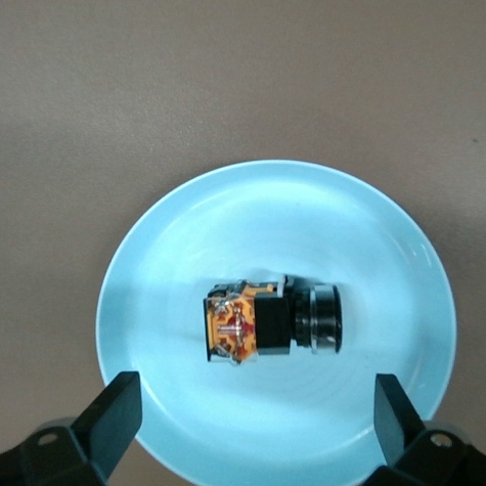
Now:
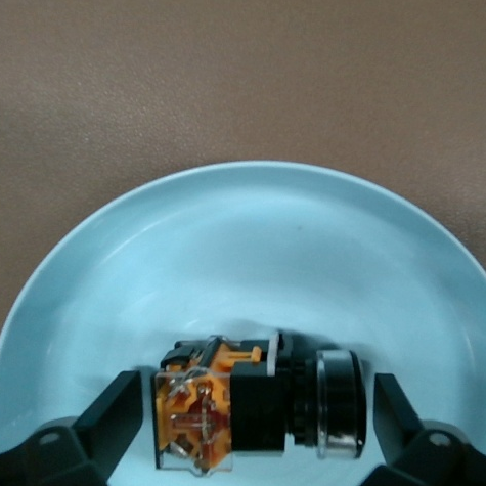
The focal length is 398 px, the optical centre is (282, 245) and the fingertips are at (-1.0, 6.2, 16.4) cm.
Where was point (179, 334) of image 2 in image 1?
[217, 279]
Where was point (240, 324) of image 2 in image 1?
[259, 272]
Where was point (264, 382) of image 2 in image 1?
[275, 302]
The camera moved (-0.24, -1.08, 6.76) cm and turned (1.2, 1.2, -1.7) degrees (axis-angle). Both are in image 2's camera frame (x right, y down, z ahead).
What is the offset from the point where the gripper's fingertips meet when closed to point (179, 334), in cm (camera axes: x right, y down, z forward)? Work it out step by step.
Same point in image 1: (217, 279)
Lens distortion: small
Corrected for the turn = (217, 279) rotated by (-1.2, -1.2, 1.7) degrees = (207, 285)
Shift in y = 285 - 334 = -49 px
Pixels from centre = 285 - 245 = 40 px
Depth = (focal length · move down - pixels from centre · move ahead) / shift = (398 · (-1.08) - 40 · 6.76) / (-49) = (-429.84 - 270.4) / (-49) = -700.24 / (-49) = 14.3 cm
Right of the camera = (x - centre x) · depth / focal length = (179 - 282) · 14.3 / 398 = -3.7 cm
Down from the camera = (y - centre y) · depth / focal length = (334 - 245) · 14.3 / 398 = 3.2 cm
From the fingertips = (right, down, depth) - fingertips = (-3.7, 3.2, 14.3) - (-1.0, 6.2, 16.4) = (-2.7, -3.0, -2.1) cm
Between the fingers? no
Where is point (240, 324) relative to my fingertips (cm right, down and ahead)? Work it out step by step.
Same point in image 1: (259, 272)
Lens distortion: small
Corrected for the turn = (259, 272) rotated by (-1.2, -1.2, 1.7) degrees = (250, 280)
Shift in y = 280 - 324 = -44 px
Pixels from centre = 280 - 245 = 35 px
Depth = (focal length · move down - pixels from centre · move ahead) / shift = (398 · (-1.08) - 35 · 6.76) / (-44) = (-429.84 - 236.6) / (-44) = -666.44 / (-44) = 15.1 cm
Right of the camera = (x - centre x) · depth / focal length = (240 - 282) · 15.1 / 398 = -1.6 cm
Down from the camera = (y - centre y) · depth / focal length = (324 - 245) · 15.1 / 398 = 3.0 cm
From the fingertips = (right, down, depth) - fingertips = (-1.6, 3.0, 15.1) - (-1.0, 6.2, 16.4) = (-0.6, -3.2, -1.3) cm
Between the fingers? no
